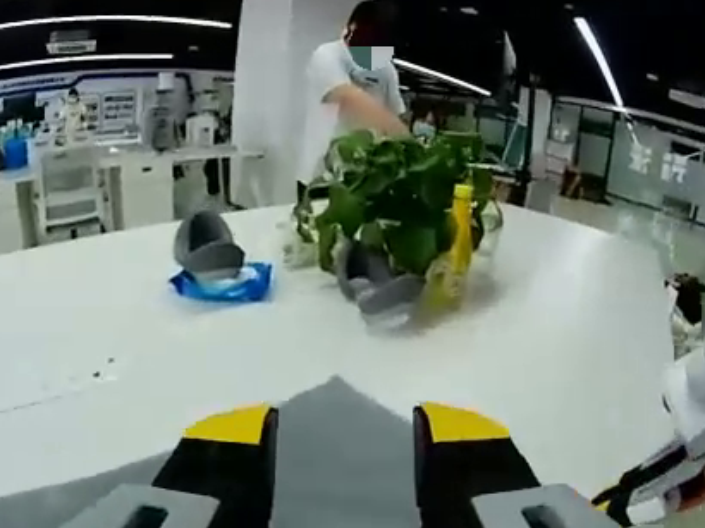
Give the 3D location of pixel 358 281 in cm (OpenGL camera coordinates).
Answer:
(1.1, -3.1, -66.1)

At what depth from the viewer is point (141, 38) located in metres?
4.49

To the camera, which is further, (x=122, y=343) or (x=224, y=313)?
(x=224, y=313)

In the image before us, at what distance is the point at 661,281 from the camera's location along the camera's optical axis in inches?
31.12

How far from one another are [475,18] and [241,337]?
469.4cm

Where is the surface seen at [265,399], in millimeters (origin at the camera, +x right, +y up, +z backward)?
(-97, -153, -381)

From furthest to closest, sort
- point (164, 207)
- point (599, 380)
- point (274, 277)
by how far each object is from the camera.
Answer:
point (164, 207)
point (274, 277)
point (599, 380)

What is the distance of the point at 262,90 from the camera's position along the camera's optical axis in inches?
122.77

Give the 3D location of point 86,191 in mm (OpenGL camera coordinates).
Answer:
(-1832, 463, -1985)

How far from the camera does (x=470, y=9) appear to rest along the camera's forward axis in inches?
132.07

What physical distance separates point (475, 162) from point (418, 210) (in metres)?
0.16

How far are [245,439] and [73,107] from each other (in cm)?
619.2

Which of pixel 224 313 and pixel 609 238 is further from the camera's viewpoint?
pixel 609 238

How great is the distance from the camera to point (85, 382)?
339 millimetres

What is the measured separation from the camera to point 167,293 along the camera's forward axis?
57.7 cm

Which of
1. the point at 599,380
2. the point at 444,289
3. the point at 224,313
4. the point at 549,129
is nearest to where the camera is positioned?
the point at 599,380

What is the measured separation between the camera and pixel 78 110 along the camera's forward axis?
399.3 centimetres

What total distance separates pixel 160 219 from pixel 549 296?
2564 mm

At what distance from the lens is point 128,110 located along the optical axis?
493.0 centimetres

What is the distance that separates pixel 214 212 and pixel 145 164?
6.859ft

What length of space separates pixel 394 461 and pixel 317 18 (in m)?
3.56

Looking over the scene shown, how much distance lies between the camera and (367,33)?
129.4cm

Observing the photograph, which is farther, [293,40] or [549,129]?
[549,129]
